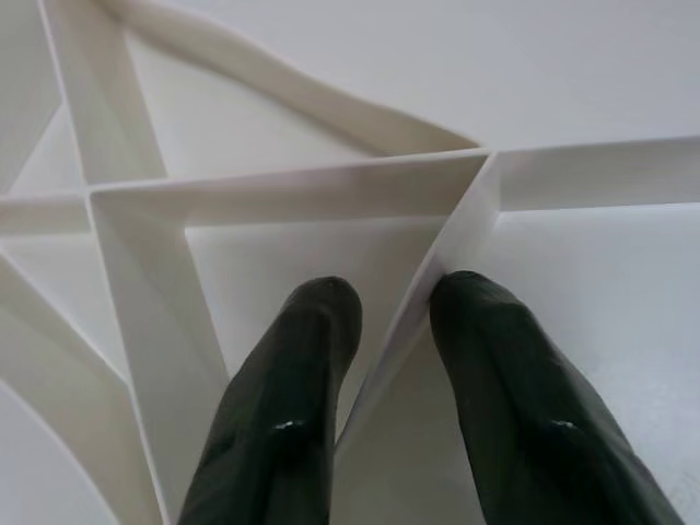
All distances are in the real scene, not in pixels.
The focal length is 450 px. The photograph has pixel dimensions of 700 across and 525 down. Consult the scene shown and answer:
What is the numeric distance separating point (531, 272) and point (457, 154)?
1.36 inches

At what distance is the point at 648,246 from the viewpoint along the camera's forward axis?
4.17 inches

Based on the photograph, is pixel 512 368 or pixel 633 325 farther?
pixel 633 325

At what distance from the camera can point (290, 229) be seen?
11.9cm

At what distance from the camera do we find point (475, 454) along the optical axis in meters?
0.07

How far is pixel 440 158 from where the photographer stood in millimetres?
108

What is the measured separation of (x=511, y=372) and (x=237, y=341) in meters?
0.09

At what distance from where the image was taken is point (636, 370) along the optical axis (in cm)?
9.6

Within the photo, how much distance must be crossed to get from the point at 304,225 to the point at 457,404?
0.193 feet

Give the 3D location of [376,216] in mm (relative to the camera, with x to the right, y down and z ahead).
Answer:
(6, -13, 117)

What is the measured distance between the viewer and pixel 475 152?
10.9 cm

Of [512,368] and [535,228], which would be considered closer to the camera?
[512,368]

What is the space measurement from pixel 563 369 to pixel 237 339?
0.300 feet

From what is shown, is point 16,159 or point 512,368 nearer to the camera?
point 512,368

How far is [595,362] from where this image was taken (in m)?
0.09

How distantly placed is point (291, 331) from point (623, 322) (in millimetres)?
80

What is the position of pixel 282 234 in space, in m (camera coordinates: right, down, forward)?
(-0.020, -0.008, 0.121)

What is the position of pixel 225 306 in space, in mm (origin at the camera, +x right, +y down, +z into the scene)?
(-39, 13, 132)

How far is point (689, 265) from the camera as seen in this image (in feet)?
0.29

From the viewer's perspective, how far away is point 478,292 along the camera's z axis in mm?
81

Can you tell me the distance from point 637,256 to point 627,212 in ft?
0.04
